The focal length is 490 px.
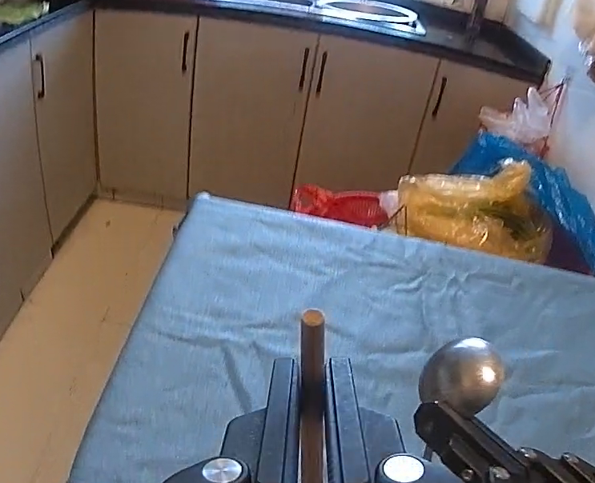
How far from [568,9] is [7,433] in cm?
194.8

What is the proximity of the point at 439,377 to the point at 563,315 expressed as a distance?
461 mm

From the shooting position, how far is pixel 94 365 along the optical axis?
123.2 centimetres

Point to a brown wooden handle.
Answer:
[313,430]

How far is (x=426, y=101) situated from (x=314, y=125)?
36.8cm

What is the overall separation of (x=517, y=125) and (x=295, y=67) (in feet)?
2.238

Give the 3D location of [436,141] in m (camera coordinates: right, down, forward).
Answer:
(0.450, -0.326, 1.538)

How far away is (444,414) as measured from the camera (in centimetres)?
19.0

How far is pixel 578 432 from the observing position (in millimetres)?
423

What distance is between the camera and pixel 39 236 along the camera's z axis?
1.381 metres

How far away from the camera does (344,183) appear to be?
5.501ft

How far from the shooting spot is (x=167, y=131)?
162.4cm

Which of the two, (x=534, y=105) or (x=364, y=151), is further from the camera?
(x=364, y=151)

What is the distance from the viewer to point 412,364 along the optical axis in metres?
0.474

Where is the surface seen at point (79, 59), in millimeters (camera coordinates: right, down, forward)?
(-694, -577, 1378)

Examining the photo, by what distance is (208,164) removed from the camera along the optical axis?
169.1 cm

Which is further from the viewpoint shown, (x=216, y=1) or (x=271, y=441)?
(x=216, y=1)

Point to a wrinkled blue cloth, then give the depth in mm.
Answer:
[397,294], 555 mm
